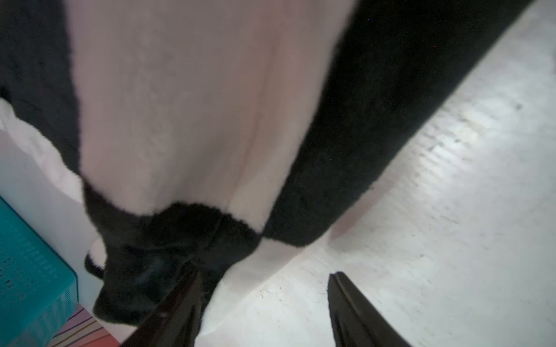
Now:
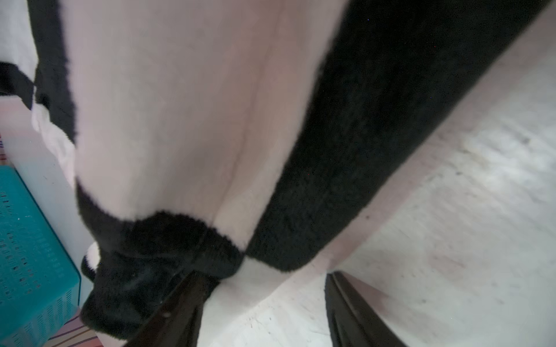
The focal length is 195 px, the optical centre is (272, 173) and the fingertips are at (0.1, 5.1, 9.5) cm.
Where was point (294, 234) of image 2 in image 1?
[310, 212]
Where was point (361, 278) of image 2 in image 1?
[366, 242]
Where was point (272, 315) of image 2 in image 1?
[283, 284]
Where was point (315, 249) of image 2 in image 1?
[328, 223]
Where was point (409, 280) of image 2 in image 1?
[409, 240]
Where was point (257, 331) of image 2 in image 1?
[268, 300]
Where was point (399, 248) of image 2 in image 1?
[400, 212]
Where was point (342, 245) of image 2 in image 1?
[348, 215]
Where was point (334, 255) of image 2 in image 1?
[340, 225]
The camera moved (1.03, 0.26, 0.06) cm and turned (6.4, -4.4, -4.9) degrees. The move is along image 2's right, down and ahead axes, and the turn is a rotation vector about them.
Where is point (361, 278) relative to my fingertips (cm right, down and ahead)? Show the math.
Same point in image 1: (366, 242)
Lens distortion: small
Without the rotation = (366, 242) rotated by (-6.4, 4.4, 4.9) degrees = (383, 281)
Disparity in x = 383 − 361 = 22 px
Pixels from centre = 383 − 272 = 111 px
Depth = (focal length × move right − pixels from centre × move ahead) ÷ disparity = (195 × 1.03 − 111 × 0.06) ÷ 22 = (200.85 − 6.66) ÷ 22 = 194.19 ÷ 22 = 8.8 cm
Right of the camera ≈ 4.0 cm
Down from the camera ≈ 4.5 cm
From the fingertips = (right, down, depth) − fingertips = (4.0, 4.5, 8.8) − (0.1, 5.1, 9.5) = (3.9, -0.6, -0.7) cm
Would the fingertips close on that exact spot? maybe
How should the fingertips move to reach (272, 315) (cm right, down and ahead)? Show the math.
Same point in image 1: (283, 284)
Lens distortion: small
Without the rotation = (283, 284) rotated by (-6.4, 4.4, 4.9) degrees = (288, 317)
Disparity in x = 288 − 272 = 16 px
Pixels from centre = 288 − 272 = 16 px
Depth = (focal length × move right − pixels from centre × move ahead) ÷ disparity = (195 × 1.03 − 16 × 0.06) ÷ 16 = (200.85 − 0.96) ÷ 16 = 199.89 ÷ 16 = 12.5 cm
Right of the camera ≈ 0.0 cm
Down from the camera ≈ 8.5 cm
From the fingertips = (right, down, depth) − fingertips = (0.0, 8.5, 12.5) − (0.1, 5.1, 9.5) = (-0.1, 3.4, 3.0) cm
Would the fingertips close on that exact spot? no
